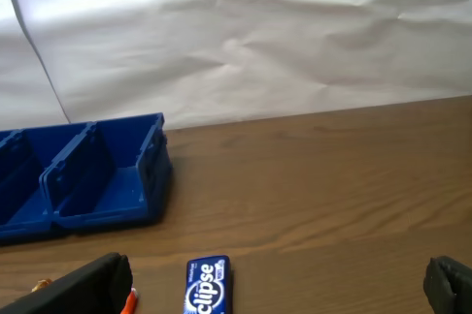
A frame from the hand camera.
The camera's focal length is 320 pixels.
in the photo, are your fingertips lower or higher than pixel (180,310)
higher
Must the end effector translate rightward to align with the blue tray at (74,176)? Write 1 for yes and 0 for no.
0
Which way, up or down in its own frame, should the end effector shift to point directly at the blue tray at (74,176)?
down
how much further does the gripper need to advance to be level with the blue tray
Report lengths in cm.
23.9 cm
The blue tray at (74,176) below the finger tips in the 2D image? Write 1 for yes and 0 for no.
0
